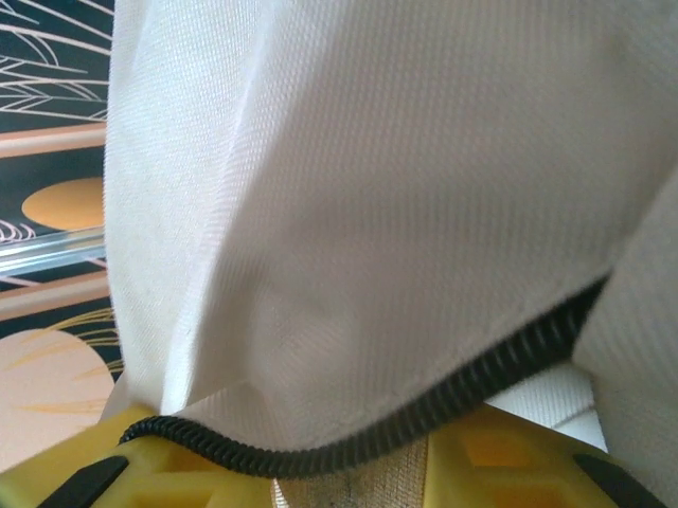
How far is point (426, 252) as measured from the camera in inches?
2.71

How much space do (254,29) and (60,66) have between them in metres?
0.402

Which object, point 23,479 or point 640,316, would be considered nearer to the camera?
point 640,316

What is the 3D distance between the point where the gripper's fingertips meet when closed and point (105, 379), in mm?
674

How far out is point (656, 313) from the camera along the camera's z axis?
0.167ft

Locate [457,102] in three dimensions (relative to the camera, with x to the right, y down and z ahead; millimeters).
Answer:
(18, -24, 63)

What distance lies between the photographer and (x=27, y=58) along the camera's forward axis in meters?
0.361

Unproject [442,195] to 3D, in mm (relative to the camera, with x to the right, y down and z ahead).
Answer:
(17, -10, 67)

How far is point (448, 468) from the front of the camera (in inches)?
2.37

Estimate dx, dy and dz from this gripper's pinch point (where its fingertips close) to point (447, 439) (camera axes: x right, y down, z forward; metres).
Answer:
(0.016, -0.005, -0.026)

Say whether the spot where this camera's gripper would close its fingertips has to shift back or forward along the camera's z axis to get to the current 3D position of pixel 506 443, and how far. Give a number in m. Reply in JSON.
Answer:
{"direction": "back", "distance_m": 0.024}

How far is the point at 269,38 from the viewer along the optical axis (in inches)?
3.04

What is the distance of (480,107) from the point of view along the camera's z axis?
6.2 centimetres

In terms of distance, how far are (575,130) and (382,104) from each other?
0.096 feet

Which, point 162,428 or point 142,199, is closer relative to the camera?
point 162,428

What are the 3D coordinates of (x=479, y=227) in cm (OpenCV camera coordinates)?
(2.2, -0.5, 6.5)

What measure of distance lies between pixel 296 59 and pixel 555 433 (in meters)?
0.078

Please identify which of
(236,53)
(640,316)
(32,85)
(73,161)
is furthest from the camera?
(73,161)

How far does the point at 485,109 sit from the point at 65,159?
1.859ft

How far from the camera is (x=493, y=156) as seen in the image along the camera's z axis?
0.062 metres

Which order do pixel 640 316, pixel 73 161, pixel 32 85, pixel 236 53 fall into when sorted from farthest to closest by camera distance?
pixel 73 161
pixel 32 85
pixel 236 53
pixel 640 316

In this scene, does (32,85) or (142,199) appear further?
(32,85)

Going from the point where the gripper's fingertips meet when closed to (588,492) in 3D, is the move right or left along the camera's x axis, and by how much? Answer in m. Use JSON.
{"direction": "right", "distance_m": 0.030}

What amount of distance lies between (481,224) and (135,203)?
85mm

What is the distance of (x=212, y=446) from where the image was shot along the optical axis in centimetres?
6.9

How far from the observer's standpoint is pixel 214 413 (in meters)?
0.073

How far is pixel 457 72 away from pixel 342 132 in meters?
0.021
